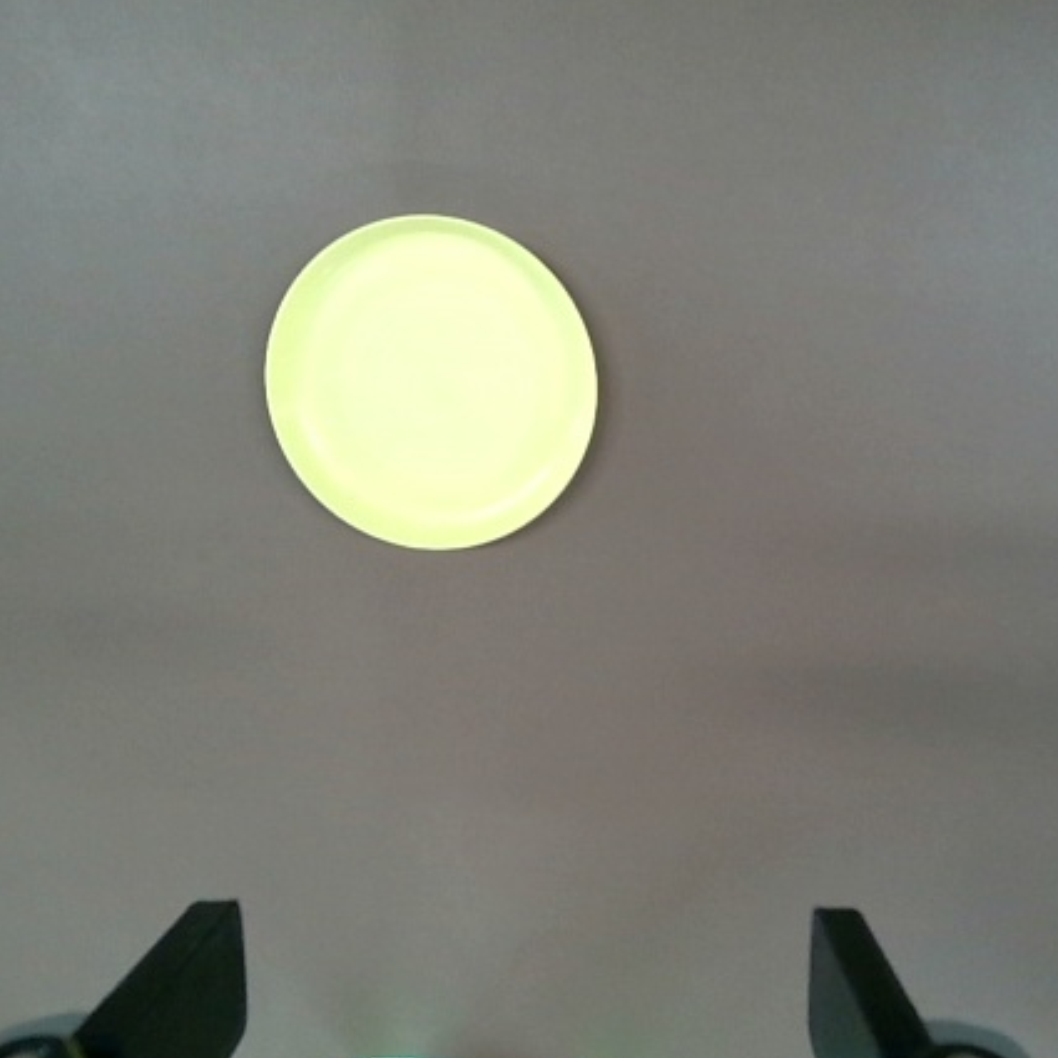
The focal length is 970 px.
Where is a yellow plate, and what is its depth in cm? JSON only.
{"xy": [431, 359], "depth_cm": 54.4}
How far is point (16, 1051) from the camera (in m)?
0.11
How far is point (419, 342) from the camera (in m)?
0.54
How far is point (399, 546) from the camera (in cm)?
57.8
